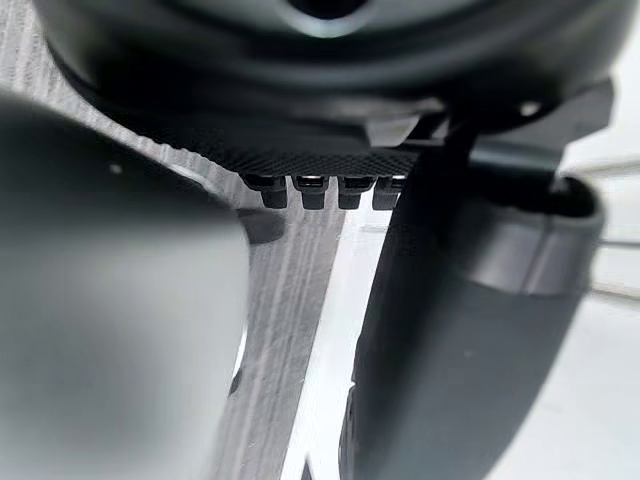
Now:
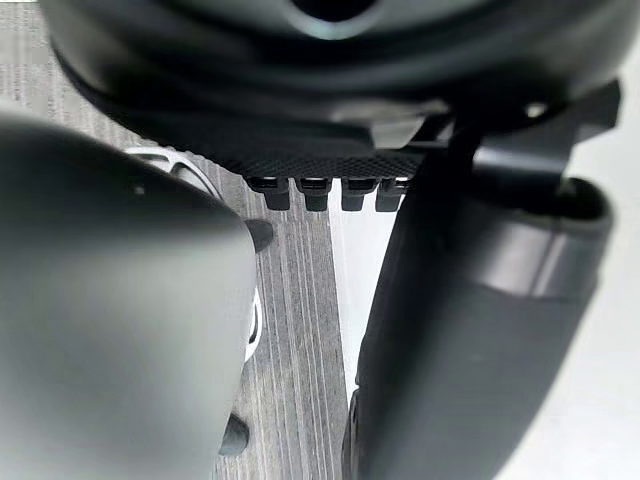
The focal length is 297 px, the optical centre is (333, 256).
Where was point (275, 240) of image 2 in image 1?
[283, 239]
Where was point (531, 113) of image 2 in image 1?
moved
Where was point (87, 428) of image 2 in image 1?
out of view
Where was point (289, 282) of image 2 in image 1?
[283, 282]
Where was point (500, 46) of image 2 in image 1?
on the gripper
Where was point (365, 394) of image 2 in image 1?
on the gripper
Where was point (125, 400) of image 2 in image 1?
out of view
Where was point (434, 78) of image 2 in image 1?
on the gripper
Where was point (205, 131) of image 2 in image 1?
on the gripper
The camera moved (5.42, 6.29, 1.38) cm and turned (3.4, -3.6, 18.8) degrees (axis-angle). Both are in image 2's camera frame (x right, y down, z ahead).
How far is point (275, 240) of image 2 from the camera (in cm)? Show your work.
Same point in image 1: (283, 239)
Lens distortion: small
With the camera's turn undone = (283, 239) rotated by (-3.4, 3.6, -18.8) degrees = (302, 270)
Parallax in y = 270 - 240 = 30 px
Pixels from centre = 270 - 256 = 14 px
Depth = (focal length * move down - pixels from centre * move ahead) / parallax = (297 * 6.29 - 14 * 1.38) / 30 = (1868.13 - 19.32) / 30 = 1848.81 / 30 = 61.6 cm
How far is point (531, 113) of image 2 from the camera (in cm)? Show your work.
Same point in image 1: it moved, so can't triangulate
Depth ≈ 4.7 cm
